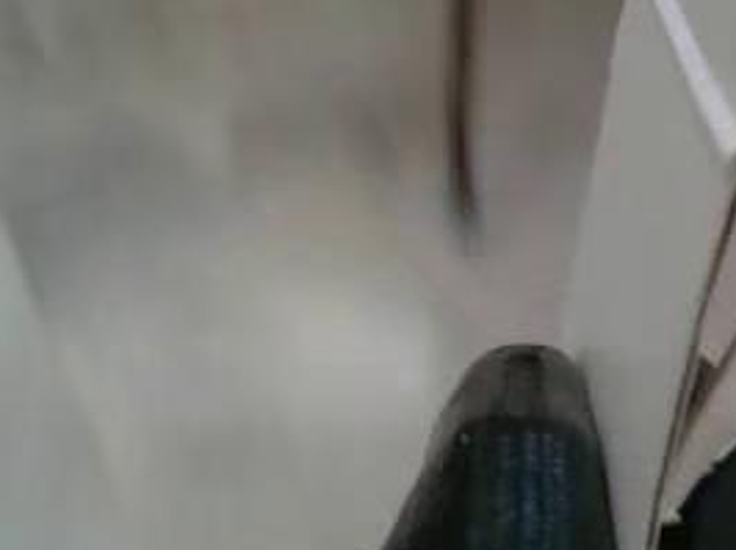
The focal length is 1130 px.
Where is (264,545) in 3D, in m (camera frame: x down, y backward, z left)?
(0.212, -0.880, 0.080)

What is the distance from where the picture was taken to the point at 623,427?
0.223 feet

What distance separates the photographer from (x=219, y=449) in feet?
3.078

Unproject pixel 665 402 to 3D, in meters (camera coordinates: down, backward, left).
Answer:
(0.008, -0.064, -0.017)

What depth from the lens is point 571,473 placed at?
0.063m

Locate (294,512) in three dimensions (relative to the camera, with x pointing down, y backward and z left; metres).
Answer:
(0.188, -0.886, 0.057)

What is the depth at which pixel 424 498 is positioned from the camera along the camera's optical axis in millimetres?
66

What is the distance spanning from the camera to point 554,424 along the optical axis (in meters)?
0.065

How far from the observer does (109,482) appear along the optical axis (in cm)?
95.7

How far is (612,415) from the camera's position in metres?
0.070

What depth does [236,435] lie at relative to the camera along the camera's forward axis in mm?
940

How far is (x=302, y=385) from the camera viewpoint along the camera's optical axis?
0.948 m
